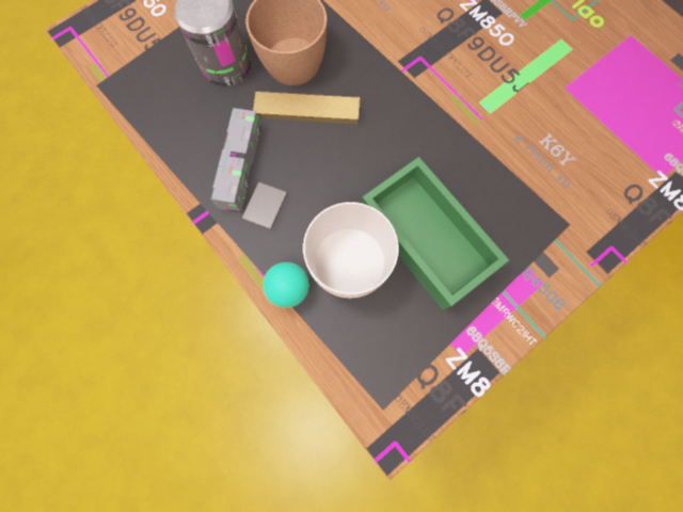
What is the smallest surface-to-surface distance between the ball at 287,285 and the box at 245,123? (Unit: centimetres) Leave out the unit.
9.8
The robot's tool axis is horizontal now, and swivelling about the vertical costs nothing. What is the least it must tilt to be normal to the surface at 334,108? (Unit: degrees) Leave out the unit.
90
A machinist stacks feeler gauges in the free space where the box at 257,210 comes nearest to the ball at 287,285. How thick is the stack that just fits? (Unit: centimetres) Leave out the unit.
5.9
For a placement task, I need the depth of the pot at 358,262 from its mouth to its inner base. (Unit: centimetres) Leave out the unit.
7.8
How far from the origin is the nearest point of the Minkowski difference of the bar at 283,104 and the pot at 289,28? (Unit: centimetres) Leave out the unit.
1.9
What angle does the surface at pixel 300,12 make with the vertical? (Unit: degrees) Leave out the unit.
8
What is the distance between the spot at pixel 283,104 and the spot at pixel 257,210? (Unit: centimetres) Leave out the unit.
16.4
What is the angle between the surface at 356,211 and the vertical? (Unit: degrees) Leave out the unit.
2
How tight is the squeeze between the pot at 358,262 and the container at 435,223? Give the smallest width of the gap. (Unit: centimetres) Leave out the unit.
0.6
